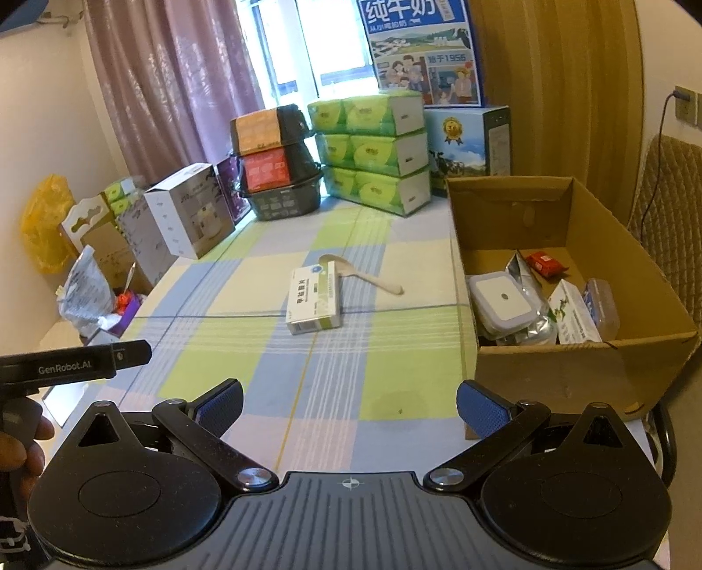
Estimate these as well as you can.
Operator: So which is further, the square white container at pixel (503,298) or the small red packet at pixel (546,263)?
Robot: the small red packet
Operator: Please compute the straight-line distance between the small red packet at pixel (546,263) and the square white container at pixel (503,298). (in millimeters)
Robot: 192 mm
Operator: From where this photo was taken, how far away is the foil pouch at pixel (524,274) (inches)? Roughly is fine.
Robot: 13 in
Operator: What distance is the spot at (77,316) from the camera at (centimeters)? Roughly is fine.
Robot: 95 cm
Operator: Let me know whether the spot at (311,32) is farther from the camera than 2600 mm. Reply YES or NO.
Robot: NO
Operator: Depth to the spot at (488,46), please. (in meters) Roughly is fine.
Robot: 0.51 m
